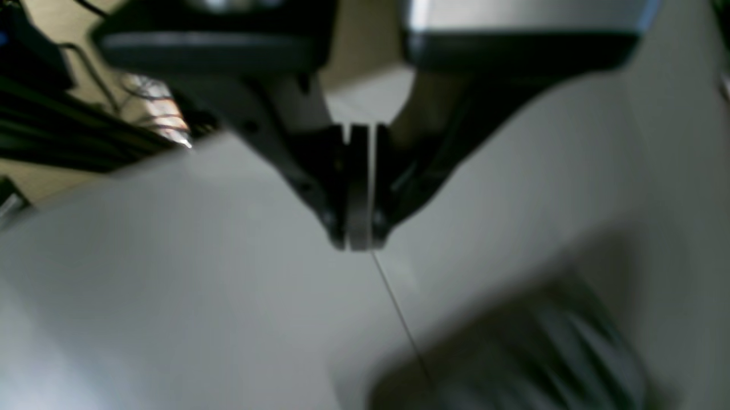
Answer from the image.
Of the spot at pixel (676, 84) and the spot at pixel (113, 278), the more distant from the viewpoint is the spot at pixel (676, 84).
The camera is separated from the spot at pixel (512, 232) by 9.4in.
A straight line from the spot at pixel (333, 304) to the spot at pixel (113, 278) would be 4.8in long.
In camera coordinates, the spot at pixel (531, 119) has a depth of 9.7in.
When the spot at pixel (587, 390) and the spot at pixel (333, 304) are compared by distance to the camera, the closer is the spot at pixel (333, 304).
